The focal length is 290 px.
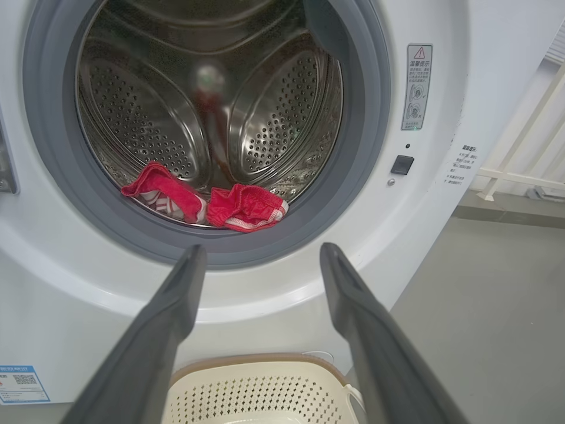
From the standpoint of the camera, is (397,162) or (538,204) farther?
(538,204)

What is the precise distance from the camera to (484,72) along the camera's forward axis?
29.4cm

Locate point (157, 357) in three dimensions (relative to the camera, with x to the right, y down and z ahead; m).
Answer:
(-0.029, 0.034, 0.062)

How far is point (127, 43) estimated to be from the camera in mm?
514

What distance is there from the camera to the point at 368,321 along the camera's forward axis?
72mm

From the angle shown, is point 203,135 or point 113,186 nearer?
point 113,186

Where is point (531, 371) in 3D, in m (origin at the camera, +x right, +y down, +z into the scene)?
(0.665, 0.426, 0.755)

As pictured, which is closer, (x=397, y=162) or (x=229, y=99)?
(x=397, y=162)

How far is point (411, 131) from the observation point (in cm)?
33.0

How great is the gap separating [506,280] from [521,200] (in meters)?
0.873

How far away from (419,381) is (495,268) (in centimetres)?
140.5

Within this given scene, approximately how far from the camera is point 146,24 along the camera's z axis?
1.628 feet

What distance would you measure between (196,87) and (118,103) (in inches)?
6.46

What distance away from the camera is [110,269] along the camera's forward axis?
0.323 m

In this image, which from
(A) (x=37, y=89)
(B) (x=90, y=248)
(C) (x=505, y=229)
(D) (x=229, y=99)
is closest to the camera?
(A) (x=37, y=89)

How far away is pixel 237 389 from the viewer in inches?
18.36

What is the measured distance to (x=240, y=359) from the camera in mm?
440

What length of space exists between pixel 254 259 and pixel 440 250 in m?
1.085

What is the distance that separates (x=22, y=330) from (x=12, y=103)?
0.895 feet

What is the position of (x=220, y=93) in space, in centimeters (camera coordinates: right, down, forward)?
(-13.0, -24.6, 59.9)

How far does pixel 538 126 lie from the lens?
148.9 cm

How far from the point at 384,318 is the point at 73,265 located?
35.6 cm

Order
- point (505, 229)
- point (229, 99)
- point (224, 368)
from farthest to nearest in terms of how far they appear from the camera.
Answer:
point (505, 229), point (229, 99), point (224, 368)
